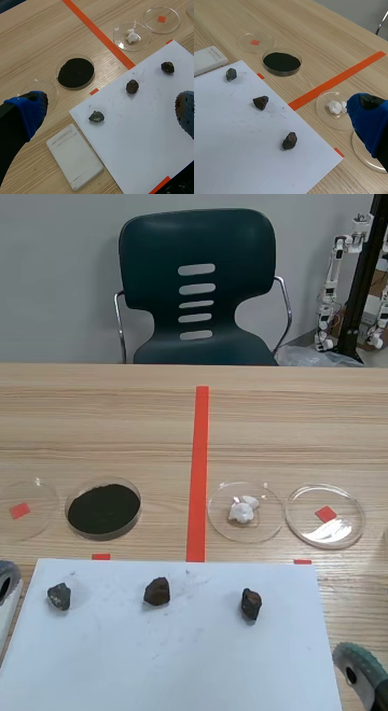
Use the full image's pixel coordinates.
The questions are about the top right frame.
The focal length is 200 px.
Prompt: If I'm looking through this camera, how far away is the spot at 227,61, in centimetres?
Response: The spot at 227,61 sits about 43.7cm away.

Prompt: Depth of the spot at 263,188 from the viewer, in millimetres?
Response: It's 279mm away.

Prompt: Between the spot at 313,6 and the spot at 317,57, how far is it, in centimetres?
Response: That's roughly 28.2cm.

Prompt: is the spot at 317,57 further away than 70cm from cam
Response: no

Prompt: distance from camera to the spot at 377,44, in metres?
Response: About 0.561m.

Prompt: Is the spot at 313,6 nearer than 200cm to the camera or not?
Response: yes

